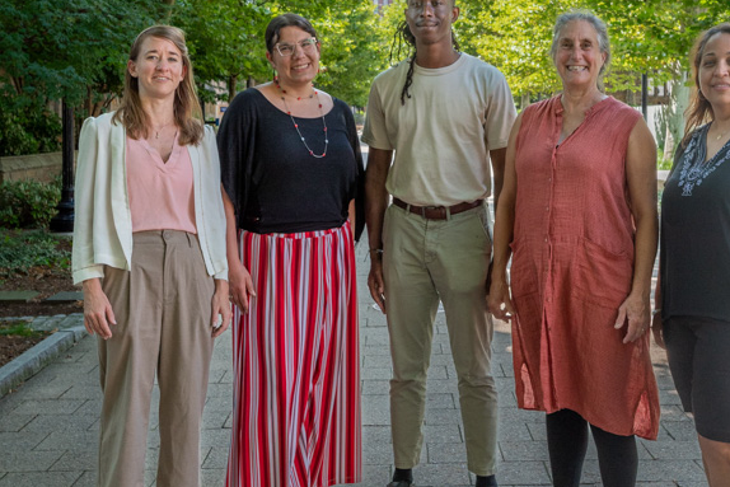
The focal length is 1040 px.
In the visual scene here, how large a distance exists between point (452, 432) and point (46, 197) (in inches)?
476

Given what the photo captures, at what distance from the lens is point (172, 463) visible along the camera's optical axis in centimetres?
409

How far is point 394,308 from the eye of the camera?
4430mm

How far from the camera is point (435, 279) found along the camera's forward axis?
4383 millimetres

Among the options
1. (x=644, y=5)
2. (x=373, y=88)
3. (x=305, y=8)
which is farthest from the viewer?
(x=305, y=8)

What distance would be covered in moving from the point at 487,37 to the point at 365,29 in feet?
39.1

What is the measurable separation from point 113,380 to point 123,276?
1.29 ft

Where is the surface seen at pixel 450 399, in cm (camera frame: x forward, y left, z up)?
(655, -54, -98)

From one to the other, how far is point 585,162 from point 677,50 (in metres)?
14.9

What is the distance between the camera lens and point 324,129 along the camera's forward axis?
4.29 metres

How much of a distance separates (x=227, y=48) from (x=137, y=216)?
1763 centimetres

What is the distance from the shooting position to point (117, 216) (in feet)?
12.7

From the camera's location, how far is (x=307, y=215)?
167 inches

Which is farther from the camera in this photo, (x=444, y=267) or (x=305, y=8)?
(x=305, y=8)

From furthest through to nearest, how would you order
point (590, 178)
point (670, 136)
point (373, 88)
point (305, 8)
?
point (670, 136) → point (305, 8) → point (373, 88) → point (590, 178)

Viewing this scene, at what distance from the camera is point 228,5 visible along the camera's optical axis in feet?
67.3

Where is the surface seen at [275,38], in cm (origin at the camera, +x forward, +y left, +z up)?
(425, 37, 84)

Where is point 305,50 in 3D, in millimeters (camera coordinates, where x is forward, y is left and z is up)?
(4232, 240, 792)

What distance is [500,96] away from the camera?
4315mm

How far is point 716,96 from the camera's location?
353 centimetres

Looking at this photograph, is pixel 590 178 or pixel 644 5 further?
pixel 644 5

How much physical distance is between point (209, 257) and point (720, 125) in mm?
1971

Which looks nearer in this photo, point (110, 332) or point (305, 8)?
point (110, 332)
